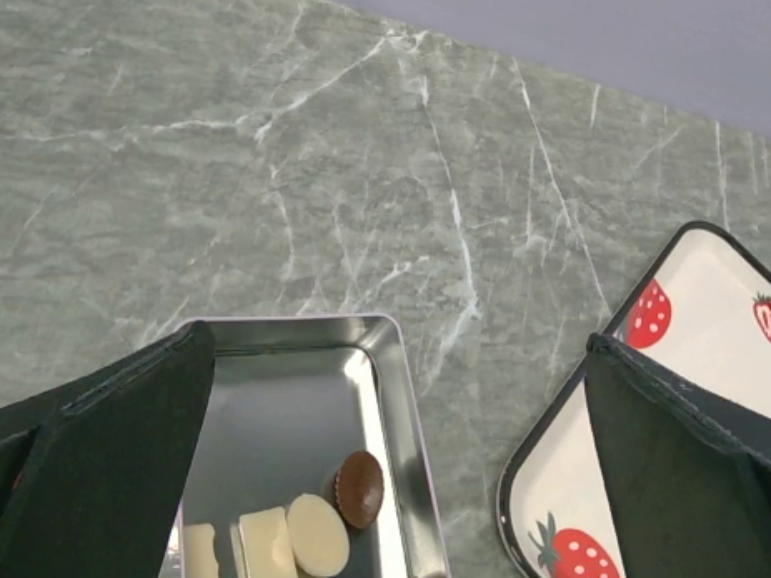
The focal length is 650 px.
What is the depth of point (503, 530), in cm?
34.9
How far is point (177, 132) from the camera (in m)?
0.410
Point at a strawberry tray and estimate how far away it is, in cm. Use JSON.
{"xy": [708, 312], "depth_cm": 51.8}
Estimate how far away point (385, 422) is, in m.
0.361
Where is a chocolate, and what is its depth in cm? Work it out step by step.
Pixel: (360, 478)
Edges: (359, 452), (359, 528)
Size in the image = 528 - 452 = 76 px
Actual size ≈ 3.7 cm
Distance = focal length × actual size / size in the image = 650 × 3.7 / 76 = 31.6 cm
